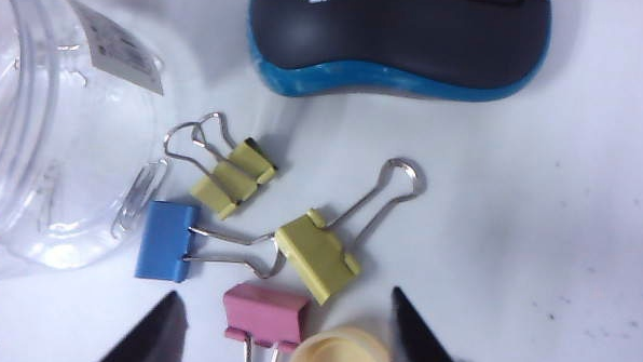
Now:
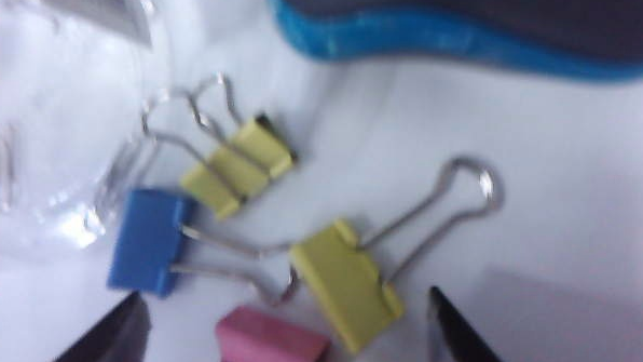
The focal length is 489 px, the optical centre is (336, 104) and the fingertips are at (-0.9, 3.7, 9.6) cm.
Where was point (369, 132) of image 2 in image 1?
[329, 145]
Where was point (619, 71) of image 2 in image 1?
[486, 95]
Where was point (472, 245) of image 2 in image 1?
[405, 219]
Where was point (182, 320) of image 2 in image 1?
[196, 297]
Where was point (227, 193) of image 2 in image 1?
[226, 198]
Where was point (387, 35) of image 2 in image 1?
[336, 77]
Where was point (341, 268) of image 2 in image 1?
[314, 244]
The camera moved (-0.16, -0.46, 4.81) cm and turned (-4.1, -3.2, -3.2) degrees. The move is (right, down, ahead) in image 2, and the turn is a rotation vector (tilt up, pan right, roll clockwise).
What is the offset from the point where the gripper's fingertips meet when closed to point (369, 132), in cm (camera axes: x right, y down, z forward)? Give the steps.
Same point in image 1: (329, 145)
Lens distortion: small
With the camera's turn undone = (329, 145) rotated by (4.1, 3.2, 3.2) degrees = (355, 110)
Disparity in y = 110 − 132 = -22 px
Pixels from centre = 110 − 104 = 6 px
Depth = (focal length × move down − pixels from centre × move ahead) ÷ disparity = (489 × (-0.46) − 6 × 4.81) ÷ (-22) = (-224.94 − 28.86) ÷ (-22) = -253.8 ÷ (-22) = 11.5 cm
Right of the camera = (x − centre x) × depth ÷ focal length = (369 − 336) × 11.5 ÷ 489 = 0.8 cm
Down from the camera = (y − centre y) × depth ÷ focal length = (132 − 104) × 11.5 ÷ 489 = 0.7 cm
From the fingertips = (right, down, depth) − fingertips = (0.8, 0.7, 11.5) − (-0.9, 3.7, 9.6) = (1.7, -3.0, 1.9) cm
Between the fingers? no
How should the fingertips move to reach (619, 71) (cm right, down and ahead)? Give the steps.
Same point in image 1: (486, 95)
Lens distortion: small
With the camera's turn undone = (486, 95) rotated by (4.1, 3.2, 3.2) degrees = (518, 69)
Disparity in x = 518 − 619 = -101 px
Pixels from centre = 518 − 336 = 182 px
Depth = (focal length × move right − pixels from centre × move ahead) ÷ disparity = (489 × (-0.16) − 182 × 4.81) ÷ (-101) = (-78.24 − 875.42) ÷ (-101) = -953.66 ÷ (-101) = 9.4 cm
Right of the camera = (x − centre x) × depth ÷ focal length = (619 − 336) × 9.4 ÷ 489 = 5.4 cm
Down from the camera = (y − centre y) × depth ÷ focal length = (71 − 104) × 9.4 ÷ 489 = -0.6 cm
From the fingertips = (right, down, depth) − fingertips = (5.4, -0.6, 9.4) − (-0.9, 3.7, 9.6) = (6.3, -4.3, -0.2) cm
Between the fingers? no
